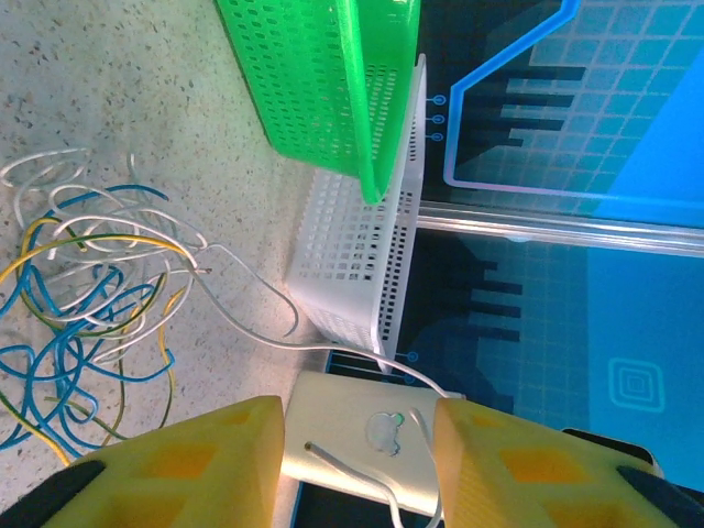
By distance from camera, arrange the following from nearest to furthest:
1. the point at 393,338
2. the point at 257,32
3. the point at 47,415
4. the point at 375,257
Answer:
the point at 47,415
the point at 257,32
the point at 375,257
the point at 393,338

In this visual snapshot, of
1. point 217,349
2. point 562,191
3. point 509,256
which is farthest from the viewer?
point 509,256

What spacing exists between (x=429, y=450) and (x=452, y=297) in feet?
1.14

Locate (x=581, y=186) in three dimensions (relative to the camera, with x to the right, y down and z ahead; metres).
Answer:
(0.372, -0.125, 0.689)

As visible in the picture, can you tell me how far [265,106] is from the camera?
1.032 ft

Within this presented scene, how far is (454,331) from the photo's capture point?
73.6cm

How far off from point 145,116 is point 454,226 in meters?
0.66

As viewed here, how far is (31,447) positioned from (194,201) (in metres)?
0.15

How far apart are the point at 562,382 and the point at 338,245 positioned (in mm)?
476

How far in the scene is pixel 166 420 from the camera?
270mm

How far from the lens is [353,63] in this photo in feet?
0.75

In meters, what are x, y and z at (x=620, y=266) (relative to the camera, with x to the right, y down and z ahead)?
(0.469, 0.006, 0.740)

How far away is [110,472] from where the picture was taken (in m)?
0.06

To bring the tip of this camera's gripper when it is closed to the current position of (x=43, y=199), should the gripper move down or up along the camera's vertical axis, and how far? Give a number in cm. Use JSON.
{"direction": "up", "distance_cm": 5.9}

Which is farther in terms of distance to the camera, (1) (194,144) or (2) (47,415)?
(1) (194,144)

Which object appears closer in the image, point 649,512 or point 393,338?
point 649,512

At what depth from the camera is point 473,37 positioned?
50.2cm

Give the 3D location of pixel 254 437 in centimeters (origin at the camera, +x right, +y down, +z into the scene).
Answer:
(-1.6, 2.9, 7.2)

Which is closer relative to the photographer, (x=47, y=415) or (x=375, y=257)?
(x=47, y=415)

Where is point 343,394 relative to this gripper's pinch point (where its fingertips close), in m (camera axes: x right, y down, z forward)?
(-0.011, 0.121, 0.415)

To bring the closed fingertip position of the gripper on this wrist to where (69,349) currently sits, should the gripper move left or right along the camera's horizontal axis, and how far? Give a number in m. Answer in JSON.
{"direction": "left", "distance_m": 0.125}

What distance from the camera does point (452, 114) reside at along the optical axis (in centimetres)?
61.3

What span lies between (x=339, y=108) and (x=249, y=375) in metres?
0.24

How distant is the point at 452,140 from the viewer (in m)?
0.66

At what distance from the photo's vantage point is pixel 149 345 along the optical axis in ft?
0.80

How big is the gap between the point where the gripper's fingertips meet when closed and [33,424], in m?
0.16

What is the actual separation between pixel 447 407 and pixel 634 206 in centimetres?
77.7
